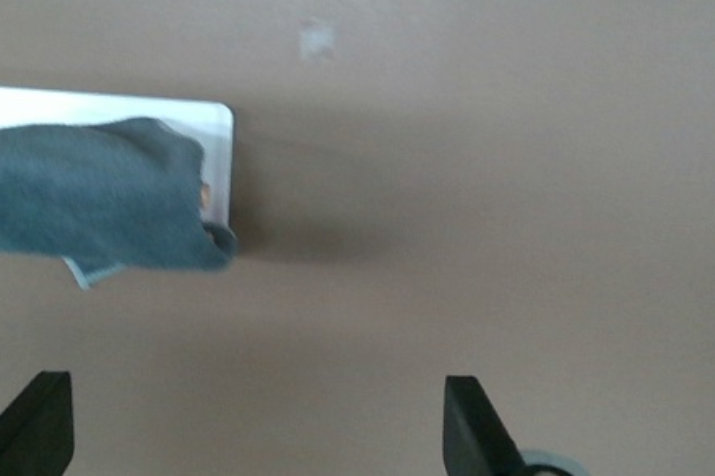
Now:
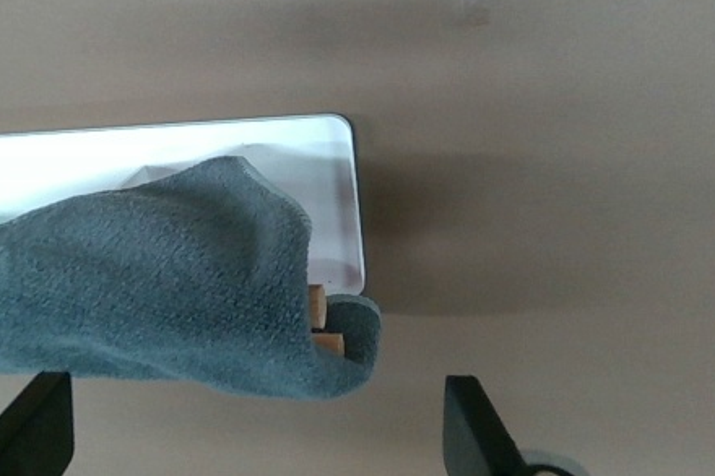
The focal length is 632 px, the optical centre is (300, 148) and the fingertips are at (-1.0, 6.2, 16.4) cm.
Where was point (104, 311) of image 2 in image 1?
[67, 184]
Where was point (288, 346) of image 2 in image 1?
[184, 220]
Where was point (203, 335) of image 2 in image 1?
[131, 205]
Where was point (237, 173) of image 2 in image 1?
[153, 126]
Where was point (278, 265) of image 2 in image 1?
[184, 169]
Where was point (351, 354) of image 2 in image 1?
[219, 245]
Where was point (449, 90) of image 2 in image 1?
[302, 98]
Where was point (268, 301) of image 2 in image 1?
[177, 187]
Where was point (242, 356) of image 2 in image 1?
[153, 224]
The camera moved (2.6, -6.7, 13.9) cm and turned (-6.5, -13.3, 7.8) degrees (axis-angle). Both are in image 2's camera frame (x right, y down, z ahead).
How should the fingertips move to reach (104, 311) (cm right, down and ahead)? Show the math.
Same point in image 1: (67, 184)
Lens distortion: small
With the camera's turn undone = (67, 184) rotated by (6.5, 13.3, -7.8) degrees = (225, 132)
Disparity in y = 132 - 311 = -179 px
Pixels from centre = 132 - 148 = -16 px
Depth = (focal length * move down - pixels from centre * move ahead) / disparity = (632 * (-6.7) - (-16) * 13.9) / (-179) = (-4234.4 - (-222.4)) / (-179) = -4012 / (-179) = 22.4 cm
Right of the camera = (x - centre x) * depth / focal length = (104 - 300) * 22.4 / 632 = -6.9 cm
Down from the camera = (y - centre y) * depth / focal length = (311 - 148) * 22.4 / 632 = 5.8 cm
From the fingertips = (right, down, depth) - fingertips = (-6.9, 5.8, 22.4) - (-1.0, 6.2, 16.4) = (-5.9, -0.4, 6.0) cm
If I closed now, would that point be between the fingertips? no
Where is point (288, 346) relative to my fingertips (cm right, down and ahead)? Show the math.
Same point in image 1: (184, 220)
Lens distortion: small
With the camera's turn undone = (184, 220) rotated by (6.5, 13.3, -7.8) degrees = (338, 152)
Disparity in y = 152 - 346 = -194 px
Pixels from centre = 152 - 148 = 4 px
Depth = (focal length * move down - pixels from centre * move ahead) / disparity = (632 * (-6.7) - 4 * 13.9) / (-194) = (-4234.4 - 55.6) / (-194) = -4290 / (-194) = 22.1 cm
Right of the camera = (x - centre x) * depth / focal length = (288 - 300) * 22.1 / 632 = -0.4 cm
Down from the camera = (y - centre y) * depth / focal length = (346 - 148) * 22.1 / 632 = 6.9 cm
From the fingertips = (right, down, depth) - fingertips = (-0.4, 6.9, 22.1) - (-1.0, 6.2, 16.4) = (0.6, 0.7, 5.7) cm
If I closed now, would that point be between the fingertips? no
